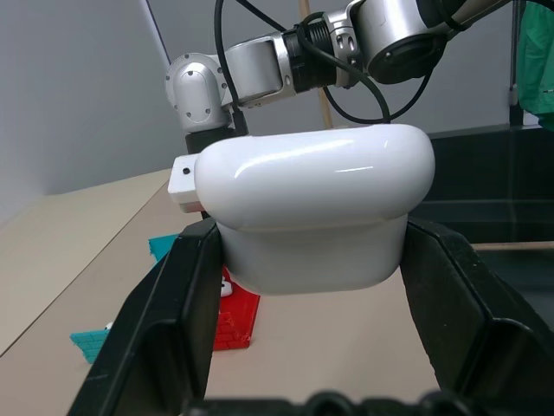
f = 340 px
1. Does point x=348, y=74 or point x=435, y=334 sit farther from the camera?
Point x=348, y=74
2. Point x=242, y=386 vs the white case located at x=316, y=209: is the first one nearer the camera?
Nope
3. how far between point x=257, y=229 and point x=242, y=386
Give it in centimeters.
About 18 cm
4. Report the depth value at point x=499, y=295. Give it in centimeters.
About 6 cm
5. depth from camera for point x=74, y=311
Give it in centimeters.
About 36 cm
6. What's the camera's distance to point x=257, y=229? Give it in centimeters.
About 8 cm
7. what depth is point x=196, y=115 at
Give it in centimeters.
About 30 cm
8. Next, the distance between point x=74, y=311 and the white case located at x=316, y=209. Give it in centimeters.
About 38 cm
